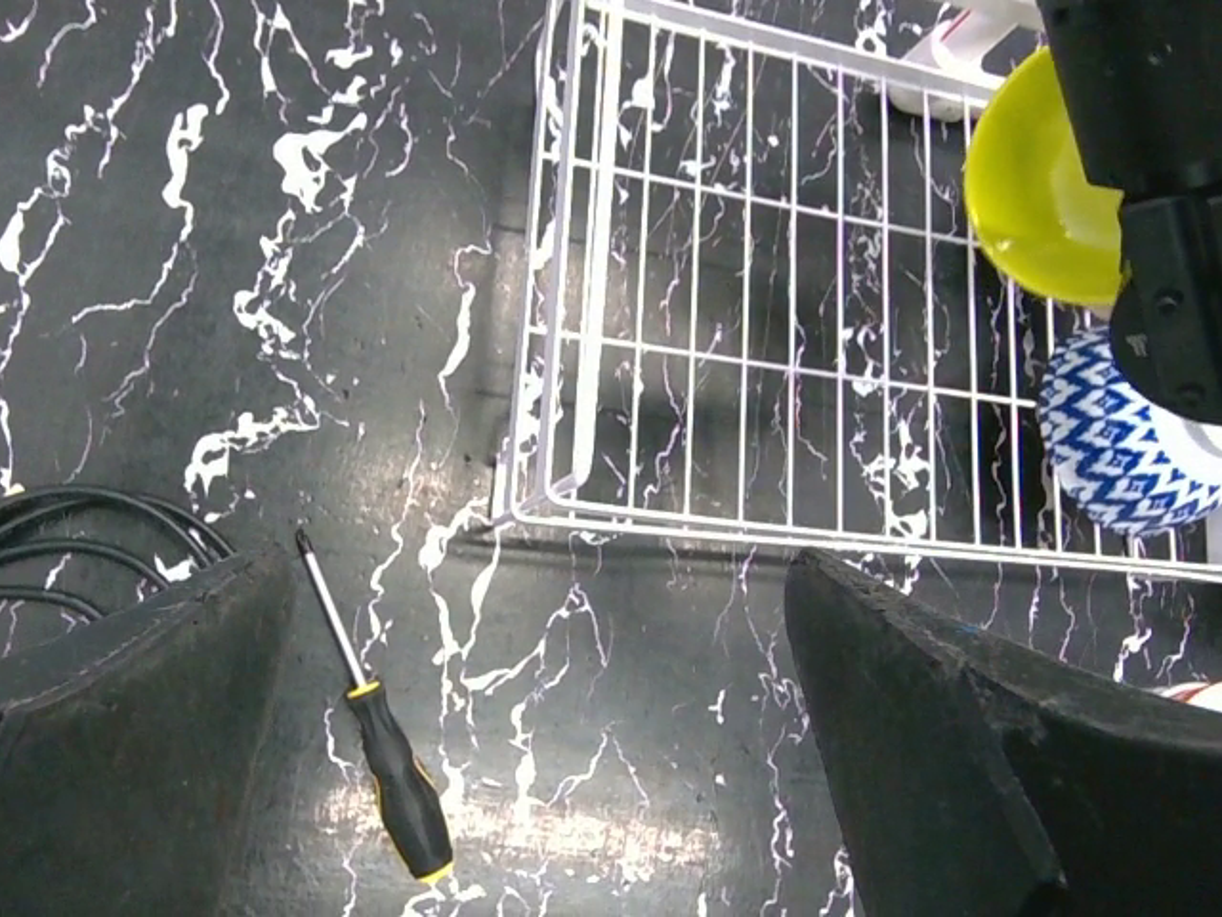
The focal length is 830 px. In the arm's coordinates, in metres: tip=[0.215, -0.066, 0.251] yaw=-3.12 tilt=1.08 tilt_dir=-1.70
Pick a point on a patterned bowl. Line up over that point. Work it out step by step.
Patterned bowl: pixel (1152, 467)
Spot straight below the gripper: (400, 599)
Offset right in the picture ≈ 0.346 m
Offset up in the picture ≈ 0.065 m
Picture right, in the arm's axes = (cos(yaw), sin(yaw)) = (cos(-3.12), sin(-3.12)) = (-1.000, -0.022)
Picture up, in the arm's axes = (-sin(yaw), cos(yaw)) = (0.022, -1.000)
Move = offset right × picture right + offset up × picture up = 0.346 × (-1.000, -0.022) + 0.065 × (0.022, -1.000) = (-0.345, -0.073) m
New position = tip + move = (0.215, -0.066) + (-0.345, -0.073) = (-0.130, -0.139) m
Length of the move = √((-0.345)² + (-0.073)²) = 0.353 m
Lined up before moving (within 0.02 m)? 0.353 ≥ 0.02, so no
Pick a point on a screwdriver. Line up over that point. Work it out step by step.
Screwdriver: pixel (405, 791)
Spot straight below the gripper: (400, 599)
Offset right in the picture ≈ 0.003 m
Offset up in the picture ≈ -0.079 m
Picture right, in the arm's axes = (cos(yaw), sin(yaw)) = (cos(-3.12), sin(-3.12)) = (-1.000, -0.022)
Picture up, in the arm's axes = (-sin(yaw), cos(yaw)) = (0.022, -1.000)
Move = offset right × picture right + offset up × picture up = 0.003 × (-1.000, -0.022) + (-0.079) × (0.022, -1.000) = (-0.005, 0.079) m
New position = tip + move = (0.215, -0.066) + (-0.005, 0.079) = (0.210, 0.013) m
Length of the move = √((-0.005)² + 0.079²) = 0.079 m
Lined up before moving (within 0.02 m)? 0.079 ≥ 0.02, so no
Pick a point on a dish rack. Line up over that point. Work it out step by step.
Dish rack: pixel (781, 354)
Spot straight below the gripper: (400, 599)
Offset right in the picture ≈ 0.199 m
Offset up in the picture ≈ 0.134 m
Picture right, in the arm's axes = (cos(yaw), sin(yaw)) = (cos(-3.12), sin(-3.12)) = (-1.000, -0.022)
Picture up, in the arm's axes = (-sin(yaw), cos(yaw)) = (0.022, -1.000)
Move = offset right × picture right + offset up × picture up = 0.199 × (-1.000, -0.022) + 0.134 × (0.022, -1.000) = (-0.196, -0.138) m
New position = tip + move = (0.215, -0.066) + (-0.196, -0.138) = (0.019, -0.204) m
Length of the move = √((-0.196)² + (-0.138)²) = 0.240 m
Lined up before moving (within 0.02 m)? 0.240 ≥ 0.02, so no
